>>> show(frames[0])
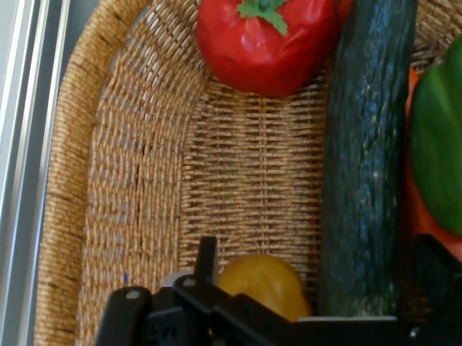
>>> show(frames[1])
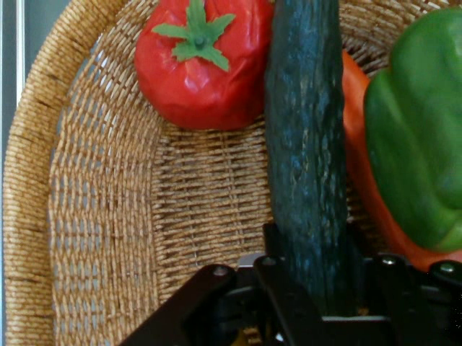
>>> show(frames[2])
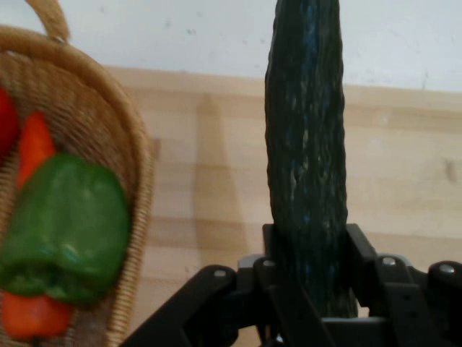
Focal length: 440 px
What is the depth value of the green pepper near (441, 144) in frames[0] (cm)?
about 17.4 cm
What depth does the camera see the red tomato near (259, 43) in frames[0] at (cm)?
about 21.9 cm
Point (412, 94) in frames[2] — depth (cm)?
about 41.3 cm
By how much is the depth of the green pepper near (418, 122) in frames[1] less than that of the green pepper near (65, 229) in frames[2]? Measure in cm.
8.5 cm
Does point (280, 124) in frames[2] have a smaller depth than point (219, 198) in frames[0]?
yes
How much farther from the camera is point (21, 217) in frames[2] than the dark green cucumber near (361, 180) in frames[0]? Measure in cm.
4.9 cm
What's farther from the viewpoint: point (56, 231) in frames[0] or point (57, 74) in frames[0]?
point (57, 74) in frames[0]
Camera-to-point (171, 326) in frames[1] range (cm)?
about 10.5 cm
